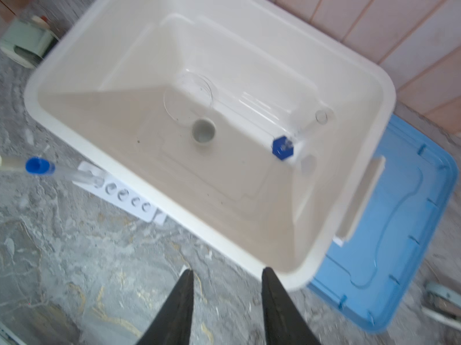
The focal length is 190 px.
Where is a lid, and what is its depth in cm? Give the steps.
Pixel: (366, 272)
Edge pixels: (344, 315), (430, 139)
Span in the image = sqrt((430 - 344)^2 + (315 - 139)^2) = 196 px
Real span ≈ 33.7 cm
Distance from the camera = focal length * real span / span in the image = 190 * 33.7 / 196 = 32.7 cm
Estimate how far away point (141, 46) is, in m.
0.276
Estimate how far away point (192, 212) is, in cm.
17.9
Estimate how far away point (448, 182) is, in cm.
35.4
